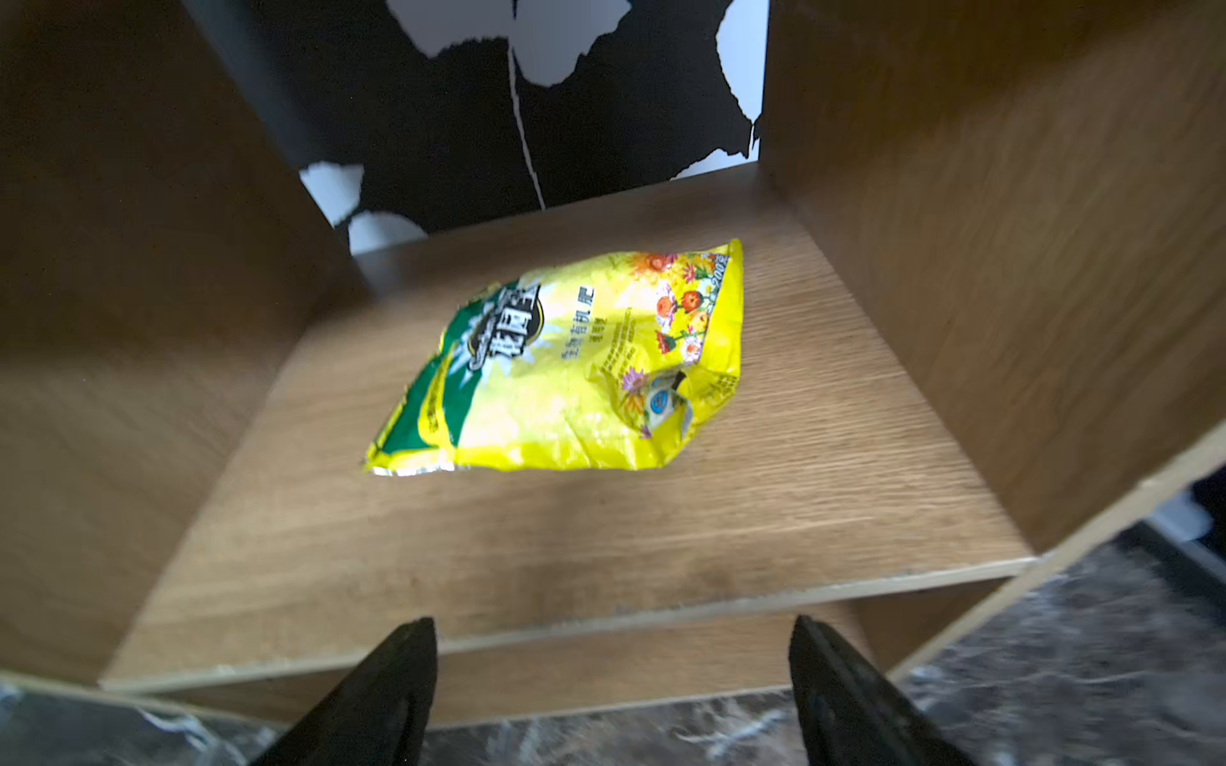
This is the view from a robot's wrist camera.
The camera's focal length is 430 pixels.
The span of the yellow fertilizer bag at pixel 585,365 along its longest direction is 14.1 centimetres.
